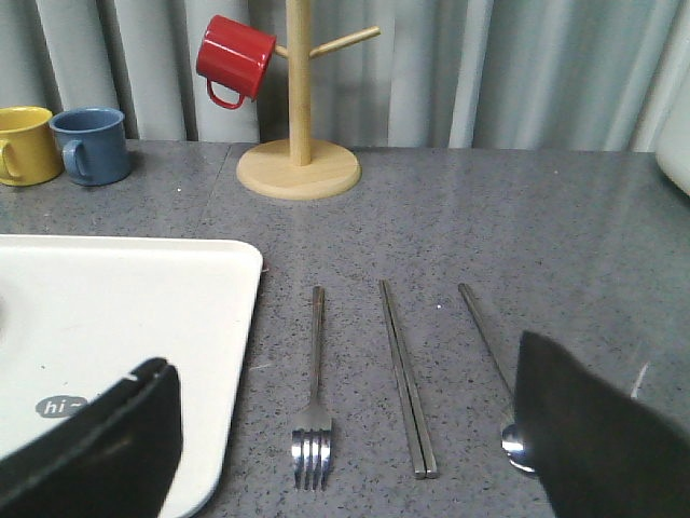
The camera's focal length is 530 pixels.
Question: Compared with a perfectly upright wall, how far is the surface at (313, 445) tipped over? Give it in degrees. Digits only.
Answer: 85

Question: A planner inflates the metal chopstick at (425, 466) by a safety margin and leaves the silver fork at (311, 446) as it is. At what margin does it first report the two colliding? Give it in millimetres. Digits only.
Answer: 47

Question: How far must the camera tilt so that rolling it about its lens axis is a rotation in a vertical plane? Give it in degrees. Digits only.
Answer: 35

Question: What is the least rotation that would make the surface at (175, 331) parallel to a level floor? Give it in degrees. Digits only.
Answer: 0

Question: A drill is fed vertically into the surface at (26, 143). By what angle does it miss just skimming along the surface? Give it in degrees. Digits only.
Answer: 0

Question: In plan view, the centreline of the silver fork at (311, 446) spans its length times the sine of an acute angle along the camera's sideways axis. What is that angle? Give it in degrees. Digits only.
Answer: 3

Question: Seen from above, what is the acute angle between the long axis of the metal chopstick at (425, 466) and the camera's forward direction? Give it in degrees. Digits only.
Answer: 7

